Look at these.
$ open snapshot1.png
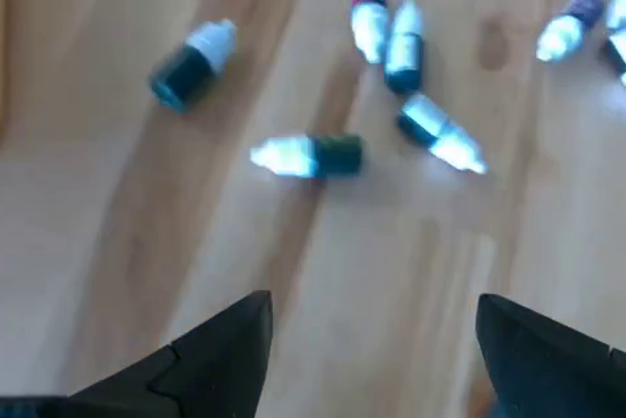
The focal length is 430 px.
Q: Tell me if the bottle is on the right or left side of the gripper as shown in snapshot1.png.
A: left
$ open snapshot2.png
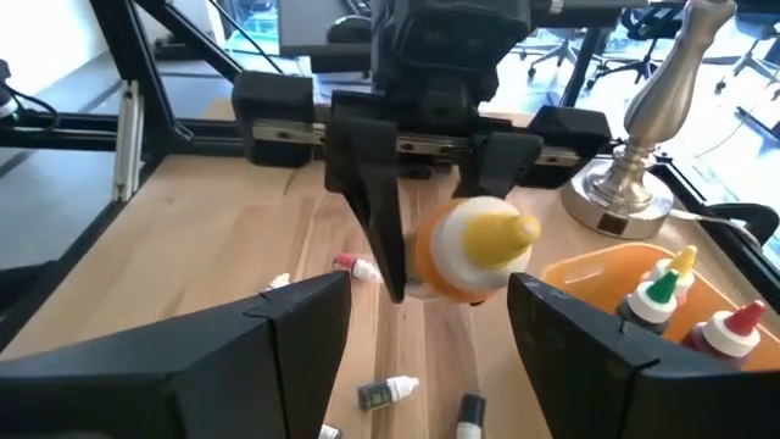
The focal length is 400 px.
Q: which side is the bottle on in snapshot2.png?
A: right
